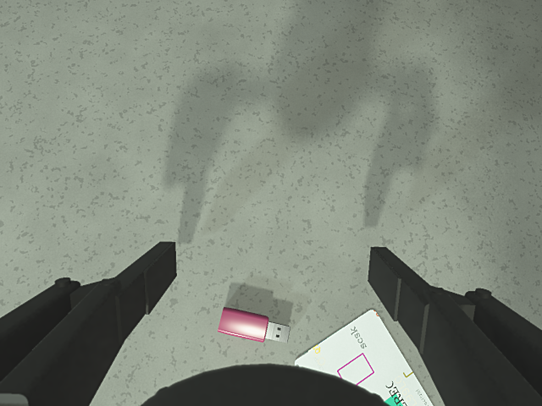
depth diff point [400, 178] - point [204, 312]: 32 millimeters.
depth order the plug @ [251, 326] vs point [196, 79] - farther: Point [196, 79].
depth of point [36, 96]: 196 millimeters.
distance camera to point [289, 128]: 207 millimeters.
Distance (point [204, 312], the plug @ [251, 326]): 28 millimeters.
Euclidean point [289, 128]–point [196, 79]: 69 millimeters.
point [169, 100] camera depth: 204 millimeters.
